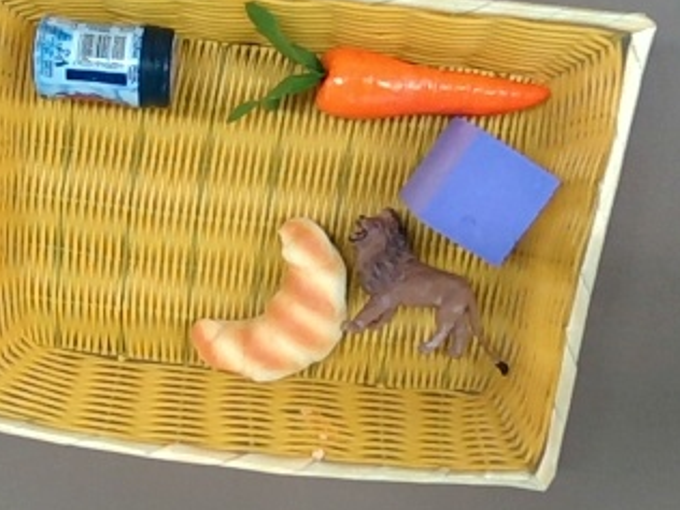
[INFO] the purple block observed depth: 18.9 in
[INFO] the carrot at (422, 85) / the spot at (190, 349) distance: 9.1 in
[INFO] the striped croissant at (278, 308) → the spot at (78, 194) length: 5.9 in
